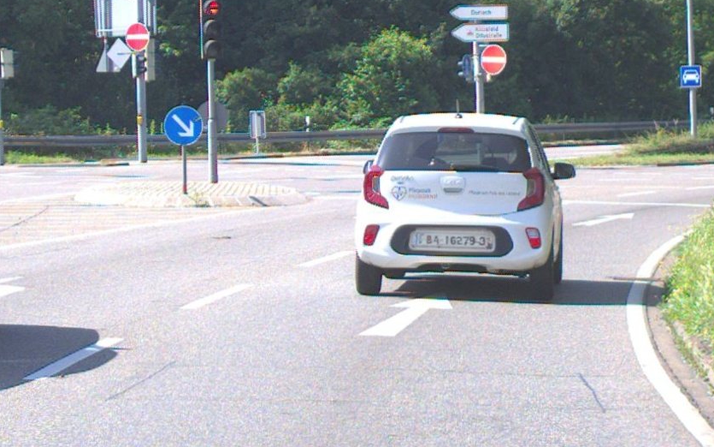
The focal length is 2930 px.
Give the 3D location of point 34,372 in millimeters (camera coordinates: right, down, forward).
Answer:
(-1916, 877, 17389)

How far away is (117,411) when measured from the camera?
1510 centimetres

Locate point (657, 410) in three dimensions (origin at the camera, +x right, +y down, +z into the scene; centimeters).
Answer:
(159, 98, 1558)

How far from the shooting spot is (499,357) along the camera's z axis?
19074 mm

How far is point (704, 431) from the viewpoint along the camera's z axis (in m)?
14.6

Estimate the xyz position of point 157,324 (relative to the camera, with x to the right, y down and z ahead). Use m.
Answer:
(-1.44, 0.73, 21.26)

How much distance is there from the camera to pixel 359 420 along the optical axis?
1475cm

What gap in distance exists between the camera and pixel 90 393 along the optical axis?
16026 millimetres

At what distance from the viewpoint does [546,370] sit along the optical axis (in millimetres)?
18200

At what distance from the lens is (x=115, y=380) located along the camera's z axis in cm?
1688

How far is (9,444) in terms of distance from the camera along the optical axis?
44.3 ft

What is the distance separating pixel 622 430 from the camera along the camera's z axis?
14536 millimetres
